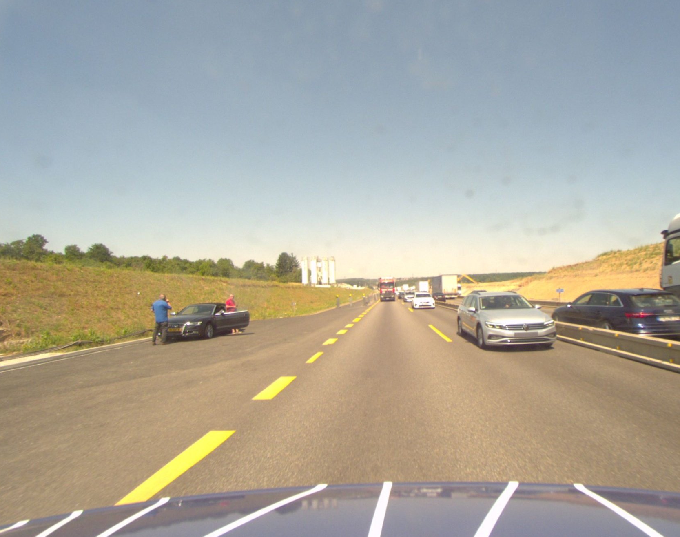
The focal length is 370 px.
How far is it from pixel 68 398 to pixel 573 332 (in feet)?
36.2

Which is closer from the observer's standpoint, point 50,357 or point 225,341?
point 50,357

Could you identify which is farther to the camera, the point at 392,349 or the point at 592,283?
the point at 592,283

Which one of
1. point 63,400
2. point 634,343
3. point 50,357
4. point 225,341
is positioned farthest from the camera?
point 225,341

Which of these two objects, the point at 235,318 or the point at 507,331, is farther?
the point at 235,318

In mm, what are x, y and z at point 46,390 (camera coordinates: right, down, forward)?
(-5733, 2456, 8088)

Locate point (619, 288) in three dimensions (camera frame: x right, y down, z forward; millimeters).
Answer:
(44310, 3121, 52931)

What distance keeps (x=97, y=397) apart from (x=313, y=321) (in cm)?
1664

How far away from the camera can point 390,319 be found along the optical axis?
21.9m

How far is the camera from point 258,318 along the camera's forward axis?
27.6 meters

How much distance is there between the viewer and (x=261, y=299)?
3454 cm

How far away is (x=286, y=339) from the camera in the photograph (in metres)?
14.3

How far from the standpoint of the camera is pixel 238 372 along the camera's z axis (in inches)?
341

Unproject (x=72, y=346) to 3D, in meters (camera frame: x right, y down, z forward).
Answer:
(-8.56, 2.61, 13.28)

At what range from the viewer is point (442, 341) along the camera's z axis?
11558 millimetres

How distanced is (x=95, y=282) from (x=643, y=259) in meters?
82.7

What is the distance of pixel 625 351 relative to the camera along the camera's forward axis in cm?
673

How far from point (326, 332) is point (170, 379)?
8.69 m

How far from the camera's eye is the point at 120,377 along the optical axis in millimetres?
8863

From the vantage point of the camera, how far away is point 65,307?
53.2 feet

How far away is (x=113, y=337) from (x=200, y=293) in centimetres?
1126

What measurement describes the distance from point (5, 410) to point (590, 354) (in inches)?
449

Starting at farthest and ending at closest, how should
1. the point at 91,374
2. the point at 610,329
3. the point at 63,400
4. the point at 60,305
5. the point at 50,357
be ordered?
the point at 60,305, the point at 50,357, the point at 91,374, the point at 610,329, the point at 63,400
